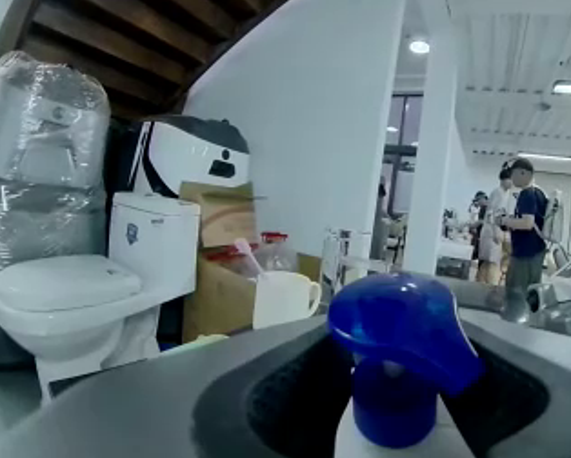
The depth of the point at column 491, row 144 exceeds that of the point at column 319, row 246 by two hundred three centimetres.
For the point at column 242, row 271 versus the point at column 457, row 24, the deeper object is the point at column 457, row 24.
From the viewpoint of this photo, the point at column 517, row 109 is two hundred sixty-six centimetres away.
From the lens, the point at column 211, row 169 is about one hundred thirty-seven centimetres away.
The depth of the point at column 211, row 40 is one hundred seventy-eight centimetres.
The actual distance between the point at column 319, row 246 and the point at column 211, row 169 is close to sixty-four centimetres.
